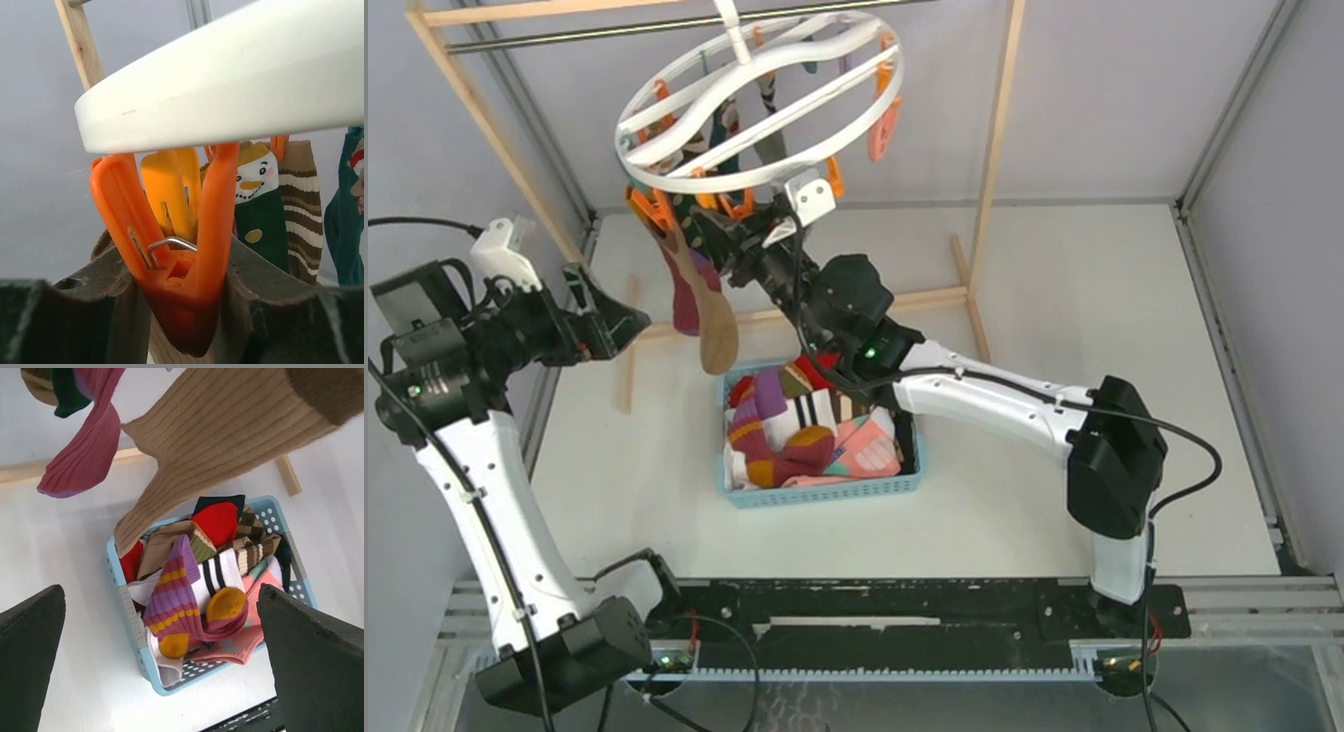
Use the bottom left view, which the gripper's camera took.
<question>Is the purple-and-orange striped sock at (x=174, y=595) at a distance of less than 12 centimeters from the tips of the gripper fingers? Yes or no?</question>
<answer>No</answer>
